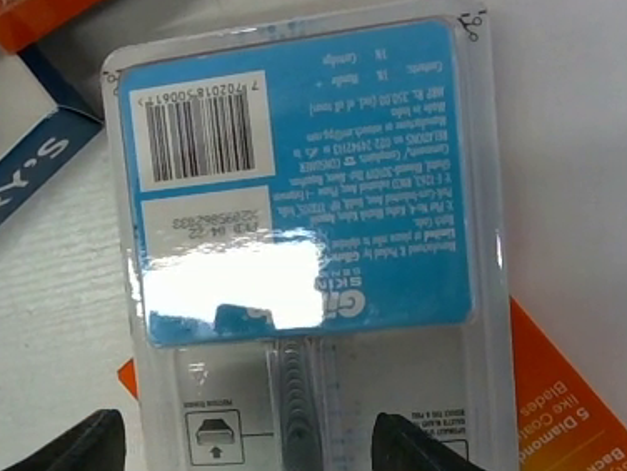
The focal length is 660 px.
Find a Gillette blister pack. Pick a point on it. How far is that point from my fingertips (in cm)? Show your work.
Where the fingertips would meet: pixel (235, 416), depth ≈ 14.9 cm
Gillette blister pack: pixel (309, 172), depth ≈ 15.7 cm
Ahead = object depth - fingertip depth = 15.7 - 14.9 = 0.8 cm
Right of the fingertips ≈ 1.7 cm
Down from the fingertips ≈ -5.7 cm
Distance = √(ahead² + right² + down²) = √(0.8² + 1.7² + (-5.7)²) = 6.0 cm
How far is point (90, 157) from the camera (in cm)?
21.0
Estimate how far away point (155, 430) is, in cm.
19.3
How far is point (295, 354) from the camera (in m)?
0.17
